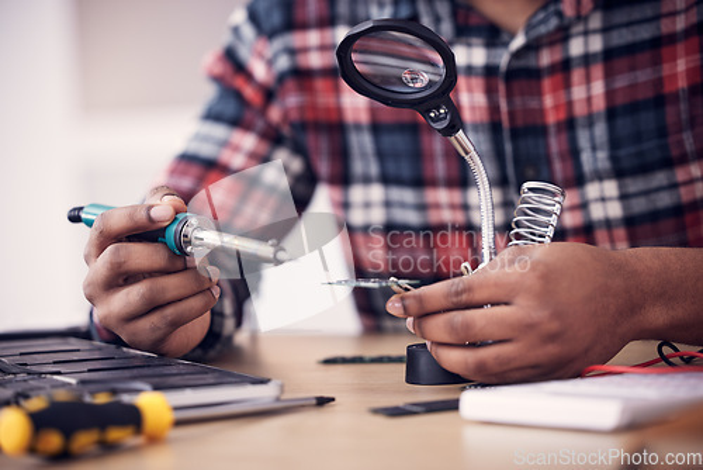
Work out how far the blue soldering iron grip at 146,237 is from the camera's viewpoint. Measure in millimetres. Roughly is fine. Approx. 831 millimeters.
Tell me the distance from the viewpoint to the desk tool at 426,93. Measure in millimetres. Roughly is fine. Approx. 715 millimeters.
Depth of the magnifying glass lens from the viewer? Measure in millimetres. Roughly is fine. Approx. 737 millimeters.
